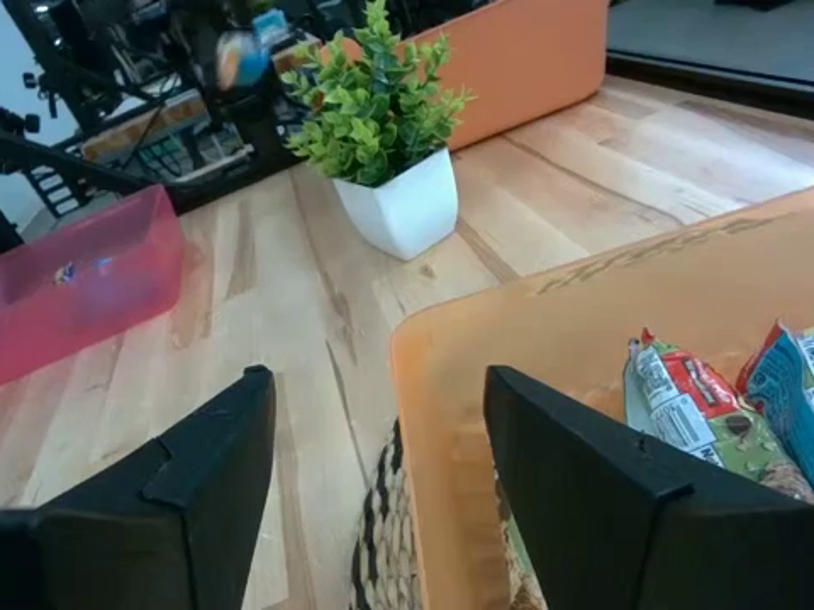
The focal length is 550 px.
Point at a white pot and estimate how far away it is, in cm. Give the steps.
Position in the image: (401, 212)
Endpoints: (352, 225), (457, 195)
Size in the image = sqrt((457 - 352)**2 + (225 - 195)**2) = 109 px
Physical size ~ 8.2 cm
Depth = focal length * physical size / size in the image = 550 * 8.2 / 109 = 41.4 cm
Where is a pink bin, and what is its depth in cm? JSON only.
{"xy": [83, 282], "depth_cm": 47.1}
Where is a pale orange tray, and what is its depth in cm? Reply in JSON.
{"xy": [780, 260], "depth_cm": 21.4}
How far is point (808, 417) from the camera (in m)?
0.174
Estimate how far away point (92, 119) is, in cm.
199.2
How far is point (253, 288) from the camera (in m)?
0.474
